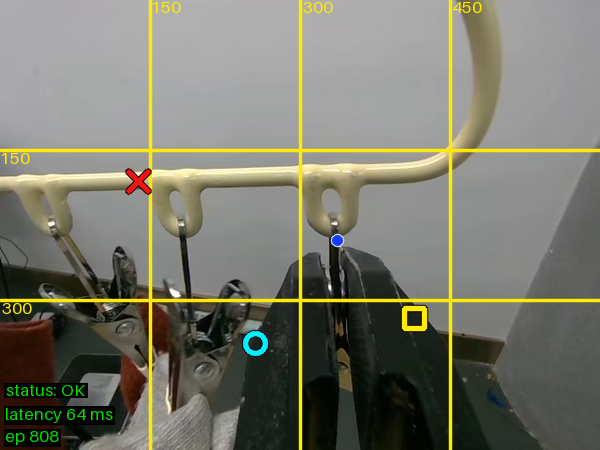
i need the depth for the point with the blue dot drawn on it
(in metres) 0.109 metres.
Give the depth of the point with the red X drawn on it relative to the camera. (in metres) 0.123 metres.
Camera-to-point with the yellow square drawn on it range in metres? 0.070 metres.
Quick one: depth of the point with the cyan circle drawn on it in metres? 0.068 metres.
